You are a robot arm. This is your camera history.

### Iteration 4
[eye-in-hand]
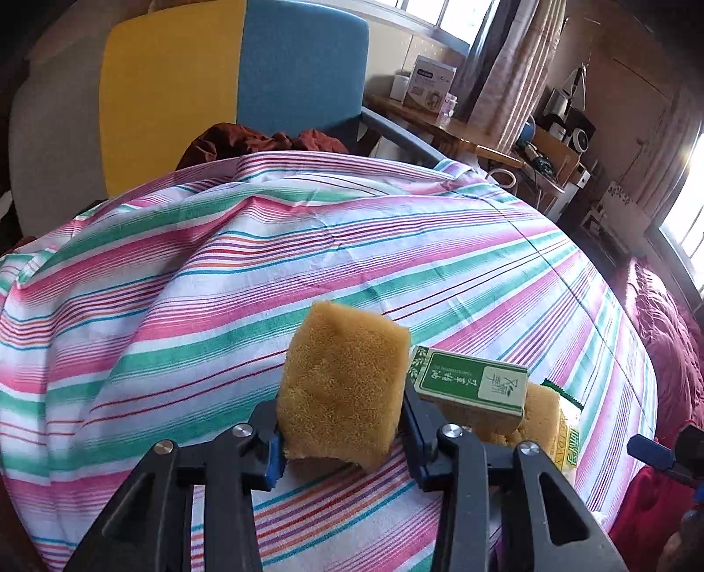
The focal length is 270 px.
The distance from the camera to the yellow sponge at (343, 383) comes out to 84mm.
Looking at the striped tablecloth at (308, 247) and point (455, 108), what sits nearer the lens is the striped tablecloth at (308, 247).

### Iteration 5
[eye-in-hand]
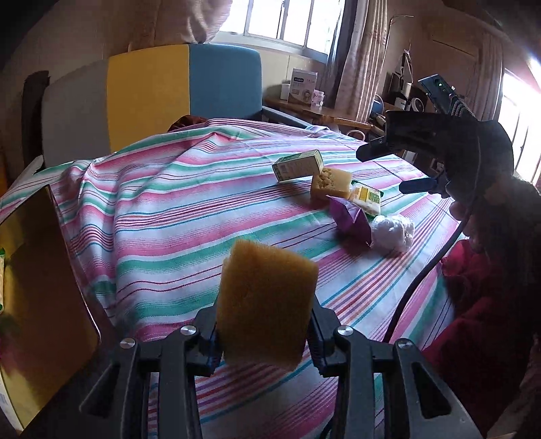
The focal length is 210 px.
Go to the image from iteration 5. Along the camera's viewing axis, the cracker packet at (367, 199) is 279mm out.
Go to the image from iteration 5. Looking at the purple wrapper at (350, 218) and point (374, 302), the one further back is the purple wrapper at (350, 218).
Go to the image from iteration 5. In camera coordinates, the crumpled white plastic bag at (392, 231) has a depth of 216mm.
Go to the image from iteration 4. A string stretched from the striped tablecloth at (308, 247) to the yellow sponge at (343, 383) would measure 163mm.
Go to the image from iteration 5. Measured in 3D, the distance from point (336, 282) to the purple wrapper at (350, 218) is 73mm.
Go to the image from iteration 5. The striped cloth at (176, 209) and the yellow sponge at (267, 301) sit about 191mm from each other.
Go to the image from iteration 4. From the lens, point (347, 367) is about 86mm away.
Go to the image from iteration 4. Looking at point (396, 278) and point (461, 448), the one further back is point (396, 278).
